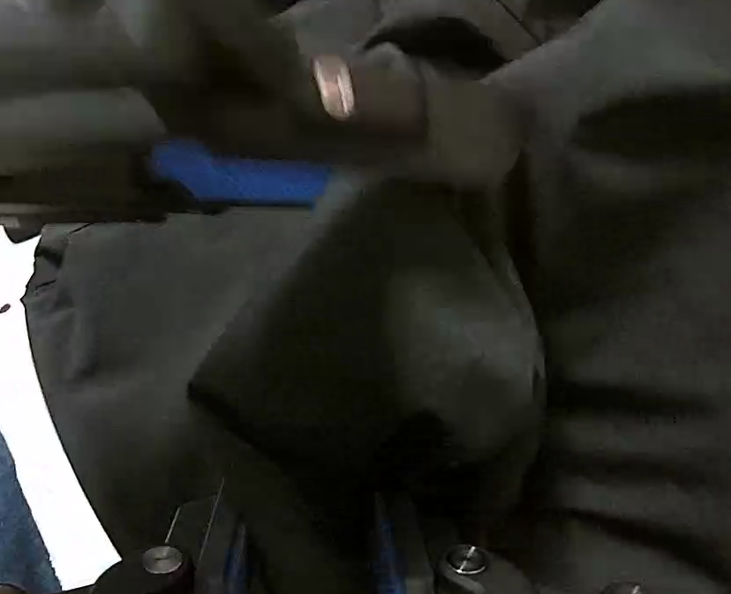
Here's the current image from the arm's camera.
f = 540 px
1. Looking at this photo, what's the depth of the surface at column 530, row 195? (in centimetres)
10.9
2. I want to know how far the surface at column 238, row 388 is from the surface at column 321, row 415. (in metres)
0.018
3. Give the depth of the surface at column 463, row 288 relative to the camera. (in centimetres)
10.2
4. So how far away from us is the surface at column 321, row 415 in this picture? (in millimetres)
104
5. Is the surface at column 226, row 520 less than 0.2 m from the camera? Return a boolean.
True
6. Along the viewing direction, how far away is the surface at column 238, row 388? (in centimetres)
10.8
